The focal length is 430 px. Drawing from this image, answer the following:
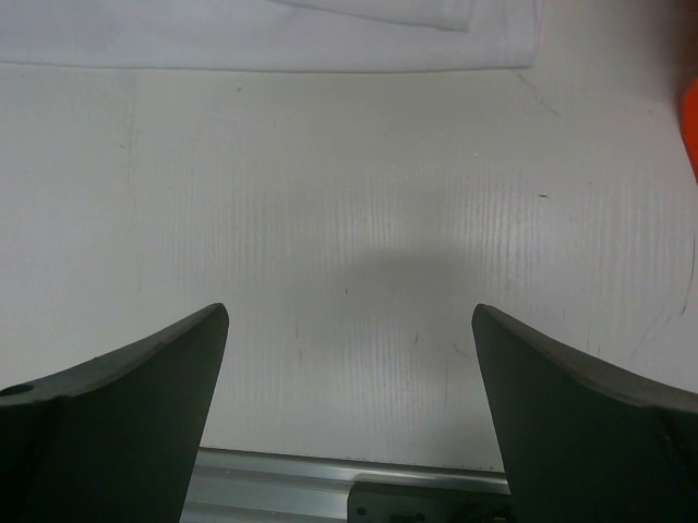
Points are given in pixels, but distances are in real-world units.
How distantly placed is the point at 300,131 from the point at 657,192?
0.224 metres

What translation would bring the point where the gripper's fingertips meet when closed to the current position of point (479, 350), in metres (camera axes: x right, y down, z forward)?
(0.045, 0.012, -0.007)

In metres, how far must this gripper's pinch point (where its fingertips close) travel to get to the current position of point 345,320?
0.141

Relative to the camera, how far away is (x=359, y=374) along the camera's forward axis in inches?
11.38

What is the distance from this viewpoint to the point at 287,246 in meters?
0.292

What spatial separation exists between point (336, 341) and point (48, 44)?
0.313 meters

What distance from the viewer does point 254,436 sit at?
306mm

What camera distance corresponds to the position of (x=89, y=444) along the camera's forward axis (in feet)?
0.239

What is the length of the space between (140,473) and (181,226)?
0.787ft

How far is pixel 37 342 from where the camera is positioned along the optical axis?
0.335 m

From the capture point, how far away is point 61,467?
66 mm

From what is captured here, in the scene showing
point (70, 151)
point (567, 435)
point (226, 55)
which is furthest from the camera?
point (70, 151)

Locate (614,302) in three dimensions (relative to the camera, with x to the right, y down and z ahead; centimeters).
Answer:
(16.2, 2.5, 25.8)

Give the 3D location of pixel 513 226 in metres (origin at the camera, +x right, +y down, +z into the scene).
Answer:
(0.102, -0.023, 0.266)

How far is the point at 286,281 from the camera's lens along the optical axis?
0.964ft

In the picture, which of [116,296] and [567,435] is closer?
[567,435]

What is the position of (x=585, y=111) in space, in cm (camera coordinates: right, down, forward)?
(14.2, -9.1, 25.4)

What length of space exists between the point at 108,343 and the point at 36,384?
0.907ft

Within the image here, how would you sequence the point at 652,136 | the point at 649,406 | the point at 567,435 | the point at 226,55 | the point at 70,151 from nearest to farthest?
the point at 649,406, the point at 567,435, the point at 652,136, the point at 226,55, the point at 70,151

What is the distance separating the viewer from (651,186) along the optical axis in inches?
9.87

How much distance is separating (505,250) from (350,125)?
0.128 meters

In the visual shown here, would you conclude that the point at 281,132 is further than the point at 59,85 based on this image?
No

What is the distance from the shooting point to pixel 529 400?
10.3 centimetres

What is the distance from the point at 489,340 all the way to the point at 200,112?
0.848ft

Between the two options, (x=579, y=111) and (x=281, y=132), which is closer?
(x=579, y=111)

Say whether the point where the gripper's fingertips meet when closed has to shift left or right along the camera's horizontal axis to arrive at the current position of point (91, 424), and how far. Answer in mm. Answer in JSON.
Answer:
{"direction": "left", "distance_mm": 44}

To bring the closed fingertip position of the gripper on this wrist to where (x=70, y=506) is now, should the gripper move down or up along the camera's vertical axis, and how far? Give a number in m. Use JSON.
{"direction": "down", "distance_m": 0.024}
